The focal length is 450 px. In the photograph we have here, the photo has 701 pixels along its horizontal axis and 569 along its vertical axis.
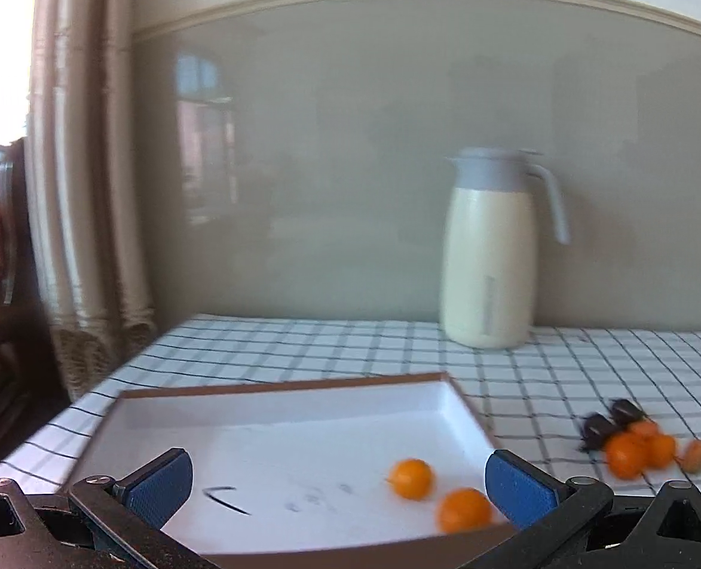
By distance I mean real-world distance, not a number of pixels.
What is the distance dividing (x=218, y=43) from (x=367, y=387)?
62.7cm

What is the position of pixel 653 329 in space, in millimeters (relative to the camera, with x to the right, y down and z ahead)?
(522, 60, 642)

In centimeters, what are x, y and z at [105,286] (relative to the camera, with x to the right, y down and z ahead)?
(-41.9, -0.7, 69.0)

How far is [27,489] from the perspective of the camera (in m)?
0.296

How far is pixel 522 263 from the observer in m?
0.564

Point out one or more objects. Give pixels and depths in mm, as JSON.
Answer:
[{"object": "grey lid", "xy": [490, 172], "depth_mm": 545}, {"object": "curtain", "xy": [84, 172], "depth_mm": 631}]

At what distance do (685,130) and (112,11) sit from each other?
0.979m

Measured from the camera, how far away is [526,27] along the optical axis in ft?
1.921

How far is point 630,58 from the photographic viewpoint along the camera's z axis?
560 mm

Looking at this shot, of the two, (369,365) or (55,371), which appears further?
(55,371)

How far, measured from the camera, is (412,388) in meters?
0.424

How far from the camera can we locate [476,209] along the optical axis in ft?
1.833

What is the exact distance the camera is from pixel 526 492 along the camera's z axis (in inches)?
4.11

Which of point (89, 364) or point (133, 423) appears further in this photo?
point (89, 364)

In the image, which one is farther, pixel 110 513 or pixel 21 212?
pixel 21 212

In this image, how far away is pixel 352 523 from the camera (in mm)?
287

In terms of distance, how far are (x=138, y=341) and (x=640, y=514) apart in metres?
0.799
